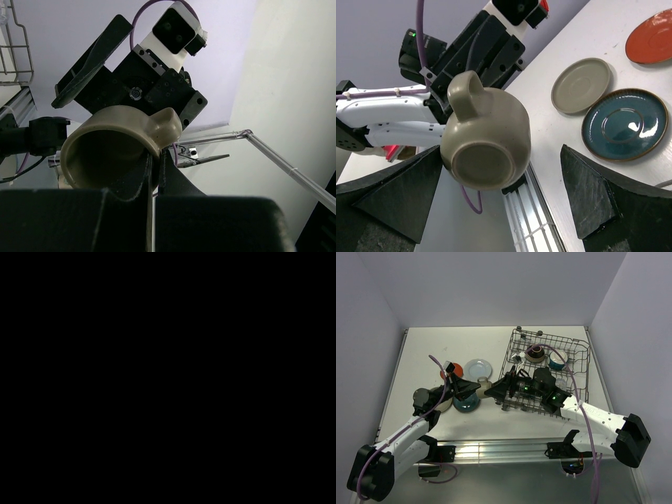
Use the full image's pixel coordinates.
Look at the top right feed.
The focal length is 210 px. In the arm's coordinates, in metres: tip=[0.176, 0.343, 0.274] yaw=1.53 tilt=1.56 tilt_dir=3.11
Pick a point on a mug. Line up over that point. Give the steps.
Mug: at (485, 139)
Going straight down, the gripper lands at: (632, 219)
Gap right in the image ≈ 0.016 m (measured in the arm's xy plane; from this camera angle, the point appears left of the landing spot)
Gap up in the image ≈ -0.011 m (measured in the arm's xy plane; from this camera angle, the point appears above the landing spot)
Image right, in the arm's axes = (cos(yaw), sin(yaw)) = (cos(1.53), sin(1.53)) = (0.041, 0.999)
Image up, in the arm's axes = (-sin(yaw), cos(yaw)) = (-0.999, 0.041)
Move = gap right · image right + gap up · image up = 0.016 · (0.041, 0.999) + (-0.011) · (-0.999, 0.041) = (0.012, 0.016) m
Target = tip + move = (0.176, 0.343) + (0.012, 0.016) = (0.188, 0.359) m
Length of the move = √(0.012² + 0.016²) = 0.02000 m
Already lined up (within 0.02 m)? 0.02000 ≥ 0.02, so no
